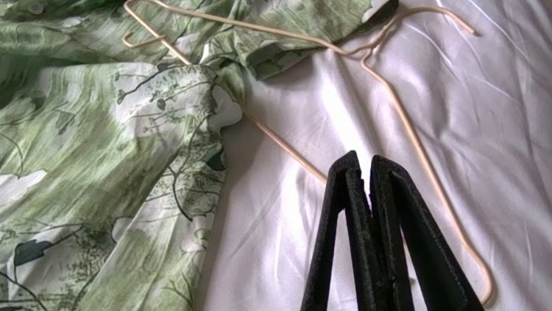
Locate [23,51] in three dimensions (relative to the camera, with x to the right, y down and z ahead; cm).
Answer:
(-20.2, -8.2, 40.8)

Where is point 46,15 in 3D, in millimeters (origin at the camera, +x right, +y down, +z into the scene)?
(-216, -132, 479)

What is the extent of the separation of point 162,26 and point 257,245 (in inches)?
10.12

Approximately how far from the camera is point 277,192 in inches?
13.16

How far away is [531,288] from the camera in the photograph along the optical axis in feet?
0.900

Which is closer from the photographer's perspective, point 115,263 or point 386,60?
point 115,263

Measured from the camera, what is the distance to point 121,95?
388 mm

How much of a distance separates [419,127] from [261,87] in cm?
13.5

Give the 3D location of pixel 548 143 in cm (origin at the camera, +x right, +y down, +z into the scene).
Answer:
(21.7, -1.0, 35.2)

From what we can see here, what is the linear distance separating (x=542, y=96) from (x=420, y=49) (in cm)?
11.1

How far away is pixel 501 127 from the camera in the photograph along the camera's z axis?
0.349m

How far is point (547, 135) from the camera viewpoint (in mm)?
356

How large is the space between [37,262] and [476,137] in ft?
1.033

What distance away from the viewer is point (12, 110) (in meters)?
0.400

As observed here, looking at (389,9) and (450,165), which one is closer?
(450,165)

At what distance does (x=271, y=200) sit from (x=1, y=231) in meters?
0.174

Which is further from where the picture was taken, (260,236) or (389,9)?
(389,9)

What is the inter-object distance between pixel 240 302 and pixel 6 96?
27.1 centimetres

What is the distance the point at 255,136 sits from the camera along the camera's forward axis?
0.369 m

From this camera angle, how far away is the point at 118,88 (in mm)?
389

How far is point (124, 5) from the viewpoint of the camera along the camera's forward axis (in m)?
0.472
